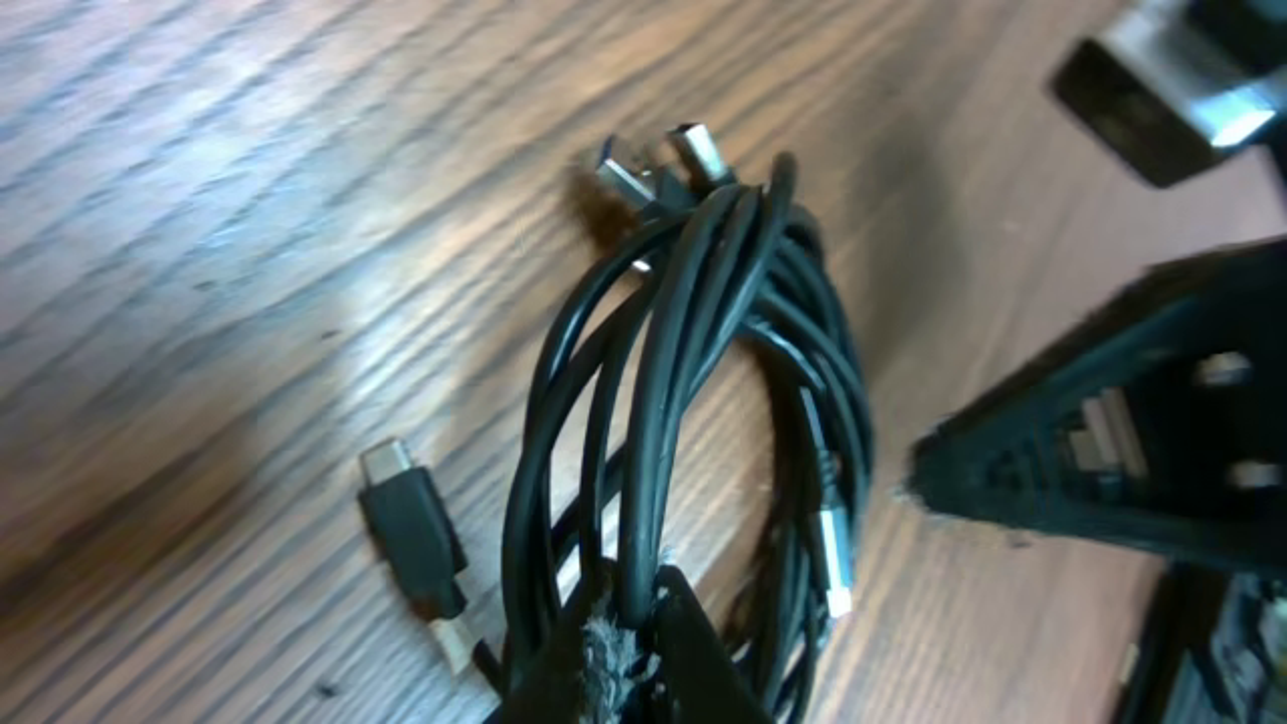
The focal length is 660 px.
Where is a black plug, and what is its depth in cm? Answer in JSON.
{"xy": [415, 533], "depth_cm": 12.3}
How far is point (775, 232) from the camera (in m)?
0.12
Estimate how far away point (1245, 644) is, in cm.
30.9
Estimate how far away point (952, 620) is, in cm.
23.2
